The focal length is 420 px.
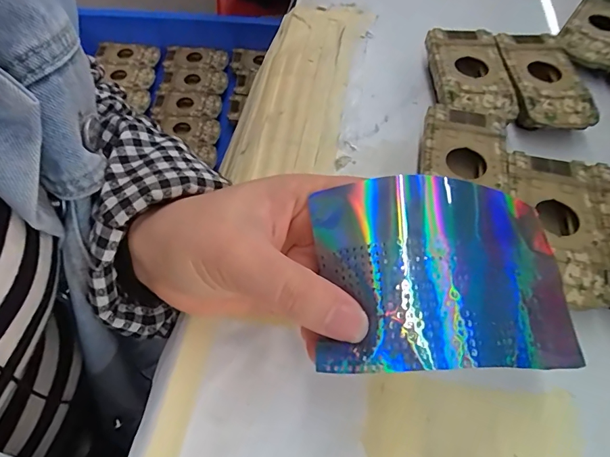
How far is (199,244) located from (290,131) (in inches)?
5.85

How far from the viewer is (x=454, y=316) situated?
6.05 inches

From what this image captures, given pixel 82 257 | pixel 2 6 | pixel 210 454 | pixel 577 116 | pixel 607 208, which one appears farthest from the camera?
pixel 577 116

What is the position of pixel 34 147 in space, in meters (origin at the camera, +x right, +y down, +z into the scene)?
(-0.107, -0.032, 0.167)

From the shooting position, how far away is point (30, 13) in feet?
0.535

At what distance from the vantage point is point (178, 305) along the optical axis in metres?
0.208

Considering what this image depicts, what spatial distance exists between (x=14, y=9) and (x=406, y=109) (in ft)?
0.803

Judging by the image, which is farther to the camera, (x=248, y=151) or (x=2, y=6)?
(x=248, y=151)

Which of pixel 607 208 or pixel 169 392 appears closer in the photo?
pixel 169 392

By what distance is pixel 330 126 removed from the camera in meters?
0.302

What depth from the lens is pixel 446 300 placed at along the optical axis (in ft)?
0.509

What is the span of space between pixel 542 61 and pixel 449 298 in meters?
0.255

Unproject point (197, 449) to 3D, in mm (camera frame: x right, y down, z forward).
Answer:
(-48, 99, 190)

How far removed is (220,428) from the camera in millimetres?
195

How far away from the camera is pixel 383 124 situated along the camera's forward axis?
312mm

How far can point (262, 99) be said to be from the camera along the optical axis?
1.021ft

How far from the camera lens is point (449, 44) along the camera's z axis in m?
0.324

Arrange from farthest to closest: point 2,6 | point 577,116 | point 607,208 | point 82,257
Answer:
point 577,116, point 607,208, point 82,257, point 2,6

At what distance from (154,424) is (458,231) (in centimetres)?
16.1

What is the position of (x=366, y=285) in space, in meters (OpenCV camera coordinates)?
(0.024, 0.022, 0.163)

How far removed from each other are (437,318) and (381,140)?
0.176m

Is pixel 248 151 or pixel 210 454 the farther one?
pixel 248 151

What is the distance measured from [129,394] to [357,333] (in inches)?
7.97
